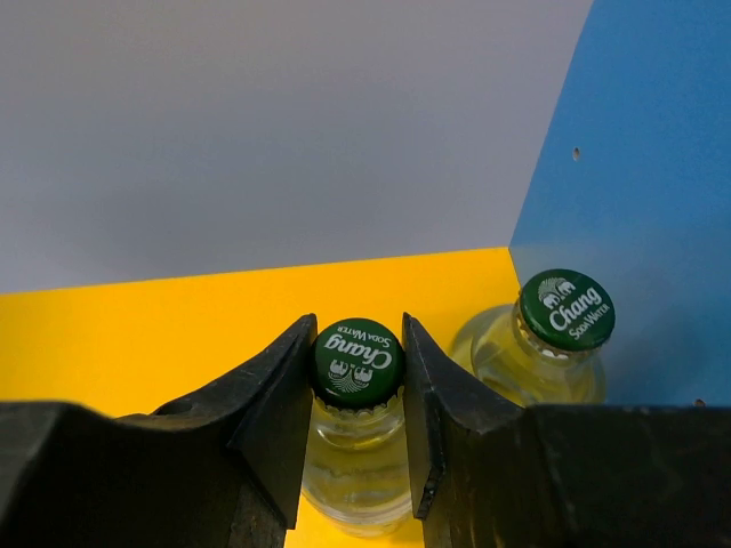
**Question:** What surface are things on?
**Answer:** A flat yellow surface.

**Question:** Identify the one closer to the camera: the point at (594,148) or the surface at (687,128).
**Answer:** the surface at (687,128)

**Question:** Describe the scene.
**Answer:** Two clear bottles with green Chang soda water caps stand on a yellow surface, with a grey wall behind and a blue panel on the right. Black gripper jaws are positioned on either side of one bottle, while the other stands near the blue panel.

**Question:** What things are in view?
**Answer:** Two clear glass bottles with green caps and a pair of black gripper jaws are in view.

